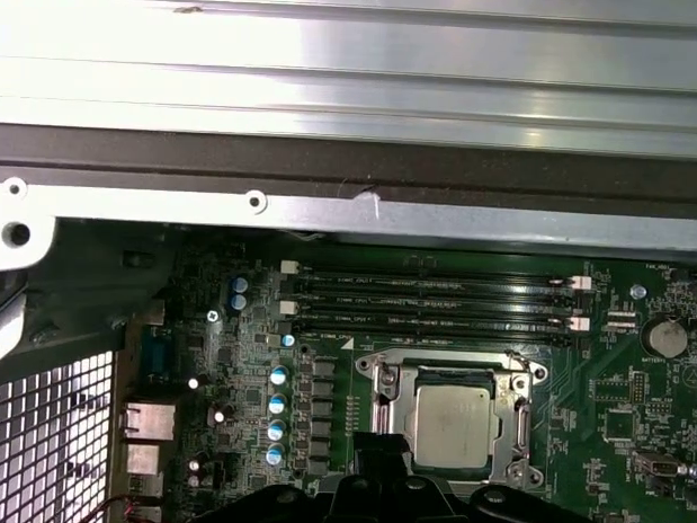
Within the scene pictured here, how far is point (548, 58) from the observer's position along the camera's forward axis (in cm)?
27.2

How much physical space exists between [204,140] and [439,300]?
173mm

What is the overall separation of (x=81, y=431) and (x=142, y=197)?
0.135 meters

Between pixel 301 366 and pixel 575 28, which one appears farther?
pixel 575 28

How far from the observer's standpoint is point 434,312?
238 millimetres

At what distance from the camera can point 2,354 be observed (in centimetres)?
10.8

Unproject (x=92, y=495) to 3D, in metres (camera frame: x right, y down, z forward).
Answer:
(-0.110, 0.101, 0.188)

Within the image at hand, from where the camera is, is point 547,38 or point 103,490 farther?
point 547,38

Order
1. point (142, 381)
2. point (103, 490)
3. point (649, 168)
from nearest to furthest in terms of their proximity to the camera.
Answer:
point (649, 168) < point (103, 490) < point (142, 381)

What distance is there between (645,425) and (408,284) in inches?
5.89

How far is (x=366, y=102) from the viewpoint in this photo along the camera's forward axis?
10.72 inches

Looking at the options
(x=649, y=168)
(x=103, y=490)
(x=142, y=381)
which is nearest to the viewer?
(x=649, y=168)

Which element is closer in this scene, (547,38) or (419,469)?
(419,469)

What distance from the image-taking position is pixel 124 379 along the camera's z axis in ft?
0.683

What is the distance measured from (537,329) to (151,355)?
7.96 inches

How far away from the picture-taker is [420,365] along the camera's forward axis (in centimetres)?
23.5

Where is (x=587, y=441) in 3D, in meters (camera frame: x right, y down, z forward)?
(0.128, 0.097, 0.238)

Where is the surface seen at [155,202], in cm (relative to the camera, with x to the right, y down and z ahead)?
(-4.0, -1.2, 9.1)

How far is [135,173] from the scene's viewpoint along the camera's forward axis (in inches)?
3.58

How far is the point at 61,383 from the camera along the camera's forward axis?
163mm

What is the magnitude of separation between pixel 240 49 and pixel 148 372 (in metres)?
0.195

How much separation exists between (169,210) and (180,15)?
23.7 cm

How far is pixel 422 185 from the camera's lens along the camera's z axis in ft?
0.300
